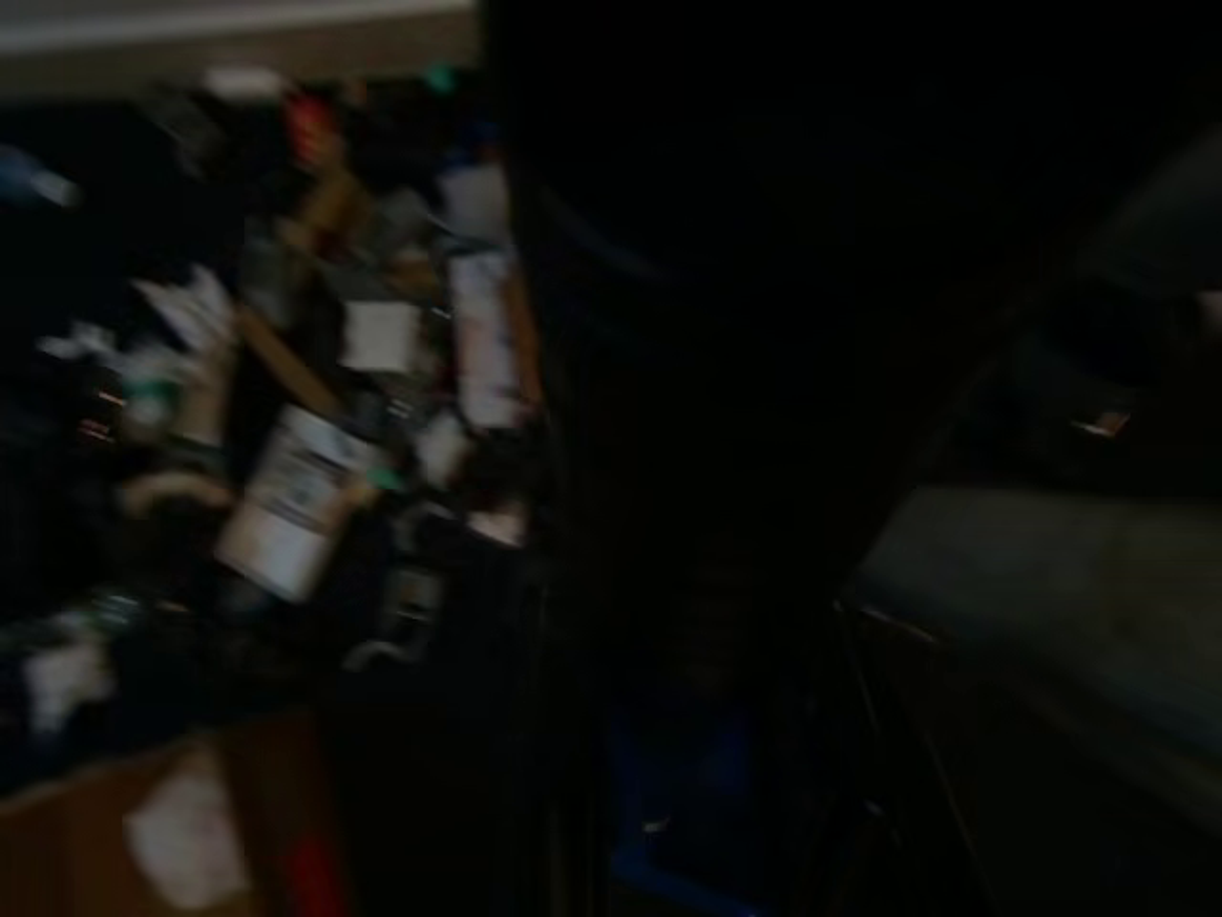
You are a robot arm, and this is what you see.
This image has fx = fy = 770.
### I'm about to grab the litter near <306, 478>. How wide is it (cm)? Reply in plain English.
Edge to edge, the litter near <306, 478> spans 9.6cm.

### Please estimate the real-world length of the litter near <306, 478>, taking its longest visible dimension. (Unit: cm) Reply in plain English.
The longest visible dimension of the litter near <306, 478> is 16.0cm.

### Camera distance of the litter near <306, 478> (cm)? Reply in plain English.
Looking through the camera, the litter near <306, 478> is about 70.5cm away.

